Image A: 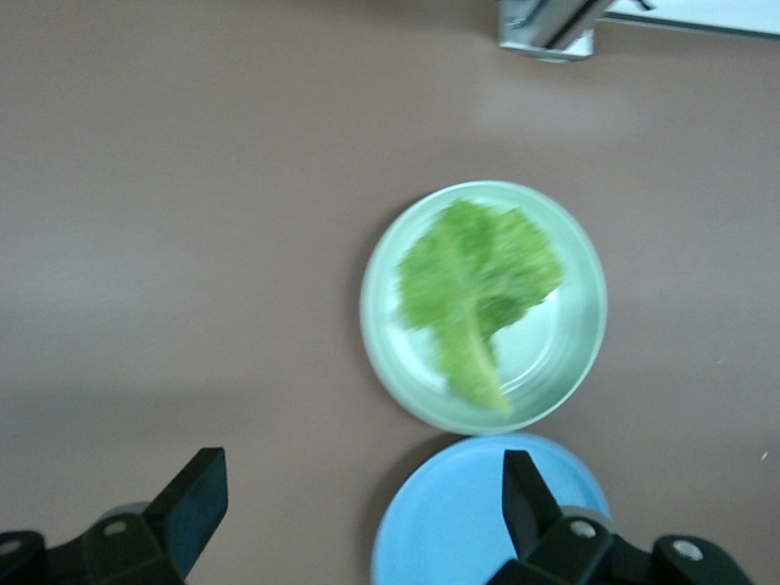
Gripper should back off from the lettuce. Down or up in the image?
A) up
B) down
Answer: B
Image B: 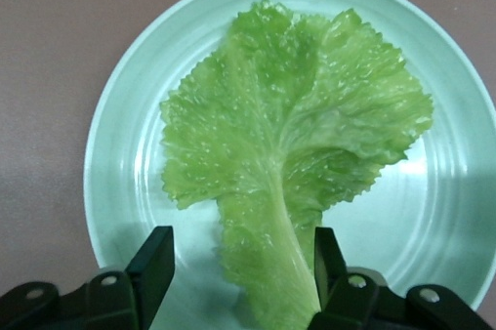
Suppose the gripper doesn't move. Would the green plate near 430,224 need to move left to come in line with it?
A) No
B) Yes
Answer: B
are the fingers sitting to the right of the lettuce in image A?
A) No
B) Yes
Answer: A
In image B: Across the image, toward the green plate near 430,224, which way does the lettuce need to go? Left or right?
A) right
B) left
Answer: A
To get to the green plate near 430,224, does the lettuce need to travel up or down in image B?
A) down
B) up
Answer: A
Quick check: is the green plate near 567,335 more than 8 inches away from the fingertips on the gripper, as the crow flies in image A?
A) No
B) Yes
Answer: B
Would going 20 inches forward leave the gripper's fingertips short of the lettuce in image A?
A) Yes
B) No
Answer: B
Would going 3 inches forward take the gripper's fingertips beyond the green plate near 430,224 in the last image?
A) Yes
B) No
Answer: A
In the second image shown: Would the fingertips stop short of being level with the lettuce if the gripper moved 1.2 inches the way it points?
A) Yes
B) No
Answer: B
